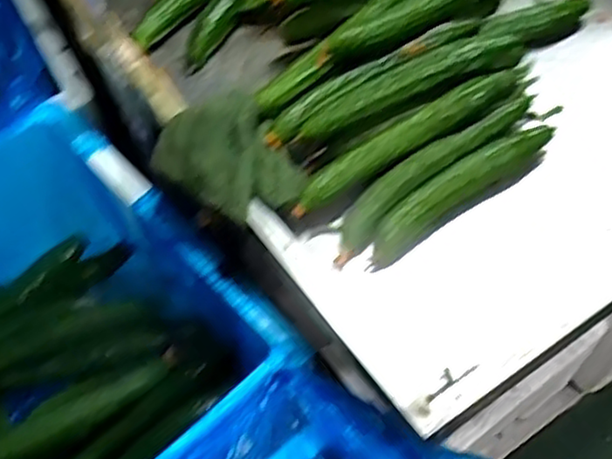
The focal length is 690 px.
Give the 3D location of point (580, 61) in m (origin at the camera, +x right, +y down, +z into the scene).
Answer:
(0.295, -0.181, 0.743)

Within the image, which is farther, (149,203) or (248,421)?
(149,203)

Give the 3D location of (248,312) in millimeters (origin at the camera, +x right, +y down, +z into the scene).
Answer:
(-54, 78, 648)

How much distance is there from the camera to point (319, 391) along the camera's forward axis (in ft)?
1.920

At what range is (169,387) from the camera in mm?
780

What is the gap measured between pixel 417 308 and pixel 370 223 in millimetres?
85

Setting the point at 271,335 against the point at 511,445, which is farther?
the point at 511,445

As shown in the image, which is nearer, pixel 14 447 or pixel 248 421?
pixel 248 421

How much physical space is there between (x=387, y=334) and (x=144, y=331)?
0.343 metres

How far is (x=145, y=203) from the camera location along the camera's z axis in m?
0.731

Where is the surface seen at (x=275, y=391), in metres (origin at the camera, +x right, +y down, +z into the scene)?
(-0.026, 0.137, 0.586)

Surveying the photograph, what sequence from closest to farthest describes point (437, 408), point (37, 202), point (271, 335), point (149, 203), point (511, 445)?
1. point (437, 408)
2. point (271, 335)
3. point (149, 203)
4. point (37, 202)
5. point (511, 445)

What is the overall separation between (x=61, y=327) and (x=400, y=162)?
1.385ft

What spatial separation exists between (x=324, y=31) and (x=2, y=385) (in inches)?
21.45

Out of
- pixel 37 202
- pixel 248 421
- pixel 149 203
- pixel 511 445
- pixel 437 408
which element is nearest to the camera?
pixel 437 408

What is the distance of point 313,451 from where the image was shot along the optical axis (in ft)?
1.882

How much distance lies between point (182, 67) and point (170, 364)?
0.331 metres

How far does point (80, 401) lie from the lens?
745 mm

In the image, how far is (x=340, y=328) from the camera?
22.14 inches

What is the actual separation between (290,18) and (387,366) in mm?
376

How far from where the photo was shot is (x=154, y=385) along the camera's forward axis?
76.8 centimetres

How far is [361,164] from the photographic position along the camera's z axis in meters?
0.617

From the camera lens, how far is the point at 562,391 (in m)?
1.157
